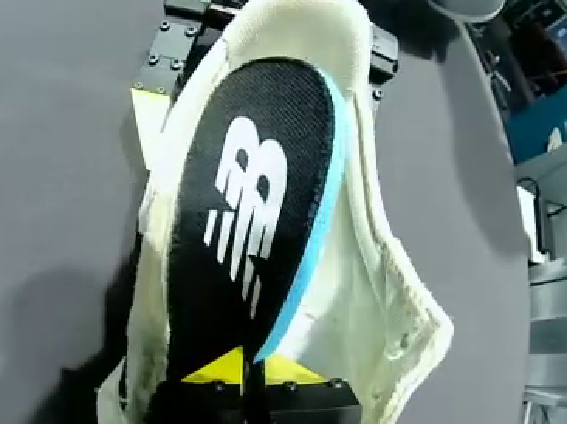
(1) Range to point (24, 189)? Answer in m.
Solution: approximately 0.138 metres
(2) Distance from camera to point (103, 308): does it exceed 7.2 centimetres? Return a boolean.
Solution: true
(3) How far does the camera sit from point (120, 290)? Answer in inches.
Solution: approximately 5.8 inches
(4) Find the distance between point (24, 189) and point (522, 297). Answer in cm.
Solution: approximately 45.1 centimetres
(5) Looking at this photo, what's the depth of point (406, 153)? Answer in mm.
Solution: approximately 256 millimetres
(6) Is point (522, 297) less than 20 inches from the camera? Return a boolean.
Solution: true
